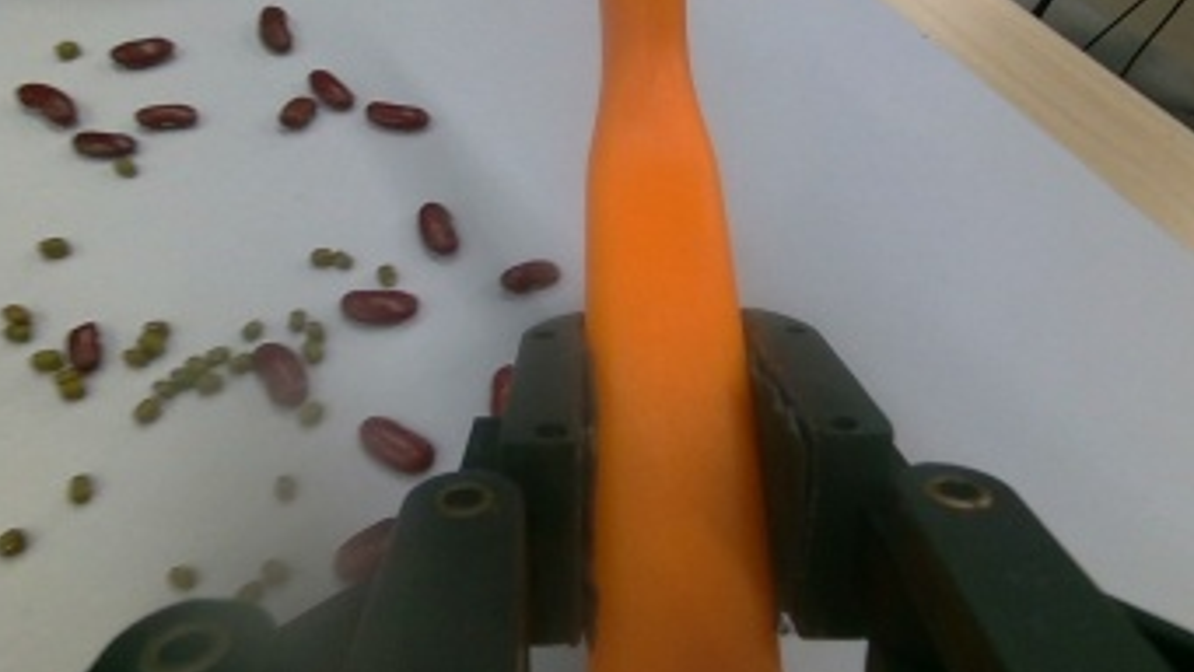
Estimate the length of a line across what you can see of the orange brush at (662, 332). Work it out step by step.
Real size ~ 1.9 cm
Edge pixels: (586, 333), (743, 332)
Apparent size = sqrt((743 - 586)**2 + (333 - 332)**2) = 157 px
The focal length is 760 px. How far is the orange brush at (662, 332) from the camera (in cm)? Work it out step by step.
Distance = focal length * real size / apparent size = 760 * 1.9 / 157 = 9.2 cm
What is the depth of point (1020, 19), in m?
0.34
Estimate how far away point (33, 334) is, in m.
0.16
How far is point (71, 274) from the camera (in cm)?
16.9
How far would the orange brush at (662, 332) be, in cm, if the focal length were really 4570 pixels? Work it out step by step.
Distance = focal length * real size / apparent size = 4570 * 1.9 / 157 = 55.3 cm
